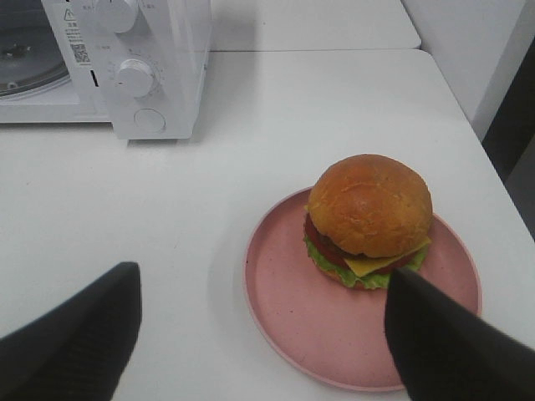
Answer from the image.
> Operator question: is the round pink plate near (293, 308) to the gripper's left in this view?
No
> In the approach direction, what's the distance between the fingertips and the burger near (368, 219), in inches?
7.9 in
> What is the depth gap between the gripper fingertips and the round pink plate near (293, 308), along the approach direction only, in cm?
20.2 cm
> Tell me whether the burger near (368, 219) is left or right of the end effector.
Right
